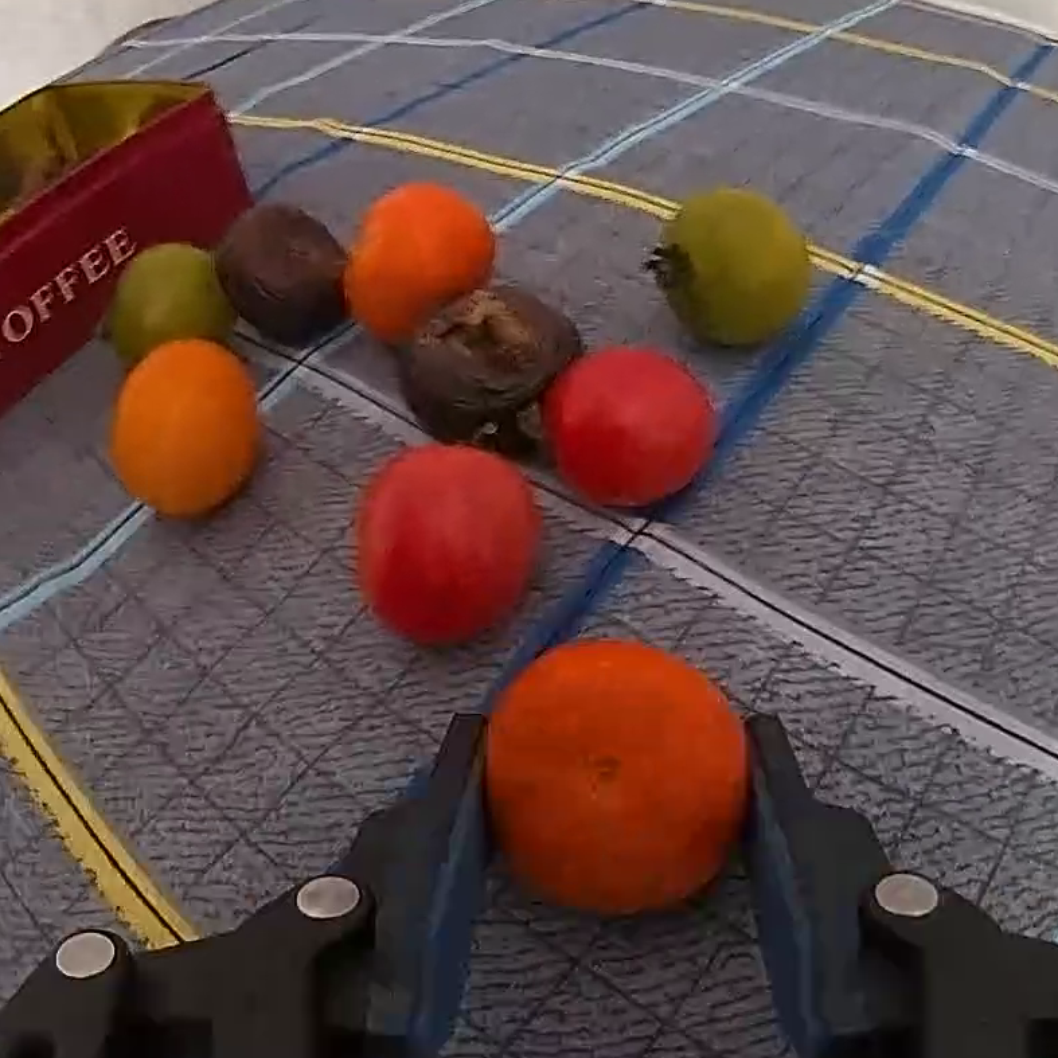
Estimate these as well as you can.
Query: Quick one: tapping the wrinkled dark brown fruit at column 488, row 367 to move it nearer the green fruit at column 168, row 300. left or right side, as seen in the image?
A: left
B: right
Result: B
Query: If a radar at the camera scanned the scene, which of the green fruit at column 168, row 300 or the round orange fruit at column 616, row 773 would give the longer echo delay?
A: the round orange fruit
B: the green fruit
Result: B
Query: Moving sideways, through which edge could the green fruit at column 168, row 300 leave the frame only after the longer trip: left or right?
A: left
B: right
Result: B
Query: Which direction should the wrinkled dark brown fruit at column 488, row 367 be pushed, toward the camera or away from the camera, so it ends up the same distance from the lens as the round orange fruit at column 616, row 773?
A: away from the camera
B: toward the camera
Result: B
